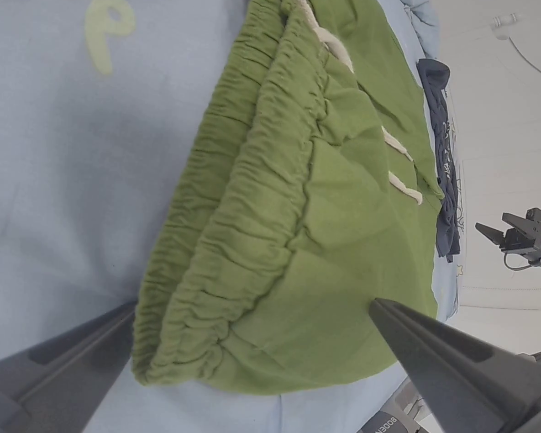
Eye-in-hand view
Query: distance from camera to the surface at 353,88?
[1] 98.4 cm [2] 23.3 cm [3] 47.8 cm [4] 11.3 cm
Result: [4]
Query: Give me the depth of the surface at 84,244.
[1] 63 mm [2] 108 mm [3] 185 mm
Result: [1]
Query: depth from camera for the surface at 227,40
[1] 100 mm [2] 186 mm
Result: [1]
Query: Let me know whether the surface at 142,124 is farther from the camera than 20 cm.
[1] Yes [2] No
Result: [2]
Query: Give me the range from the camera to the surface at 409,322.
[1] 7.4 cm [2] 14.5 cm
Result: [1]
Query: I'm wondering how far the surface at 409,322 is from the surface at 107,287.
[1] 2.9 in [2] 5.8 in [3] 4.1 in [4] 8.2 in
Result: [3]
